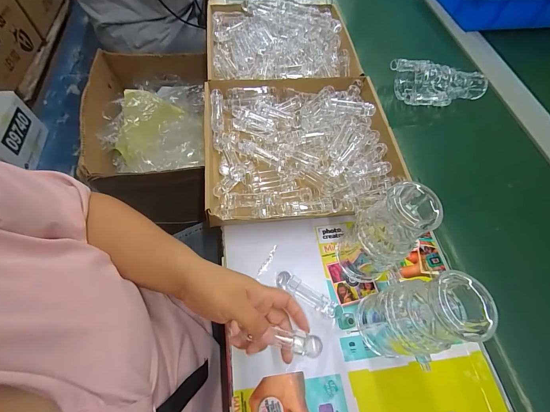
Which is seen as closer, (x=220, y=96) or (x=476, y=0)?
(x=220, y=96)

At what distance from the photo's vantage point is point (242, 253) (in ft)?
1.364

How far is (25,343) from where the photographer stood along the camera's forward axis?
18.5 centimetres

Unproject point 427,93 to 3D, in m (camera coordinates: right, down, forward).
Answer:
(0.322, -0.239, 0.587)

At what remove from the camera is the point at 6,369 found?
6.81 inches

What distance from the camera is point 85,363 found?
21.0 cm

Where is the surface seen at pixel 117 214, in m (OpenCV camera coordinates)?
(-0.200, 0.010, 0.347)

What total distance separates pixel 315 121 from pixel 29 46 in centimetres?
187.6

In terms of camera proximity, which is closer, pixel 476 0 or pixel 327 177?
pixel 327 177

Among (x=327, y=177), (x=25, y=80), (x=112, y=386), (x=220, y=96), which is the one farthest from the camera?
(x=25, y=80)

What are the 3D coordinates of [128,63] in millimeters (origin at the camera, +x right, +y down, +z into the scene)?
(-423, -412, 779)

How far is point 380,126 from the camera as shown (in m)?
0.492

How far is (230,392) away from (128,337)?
0.156 meters

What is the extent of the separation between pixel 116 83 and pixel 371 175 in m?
0.779

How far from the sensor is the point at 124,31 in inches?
31.45

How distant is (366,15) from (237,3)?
793mm

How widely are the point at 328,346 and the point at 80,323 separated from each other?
28.1cm

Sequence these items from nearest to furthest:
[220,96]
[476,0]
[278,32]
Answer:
[220,96], [278,32], [476,0]

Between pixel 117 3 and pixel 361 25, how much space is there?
3.140 feet

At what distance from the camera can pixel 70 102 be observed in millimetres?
1575

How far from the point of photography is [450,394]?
352 millimetres

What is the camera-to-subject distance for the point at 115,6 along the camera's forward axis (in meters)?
0.755

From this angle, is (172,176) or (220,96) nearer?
(220,96)
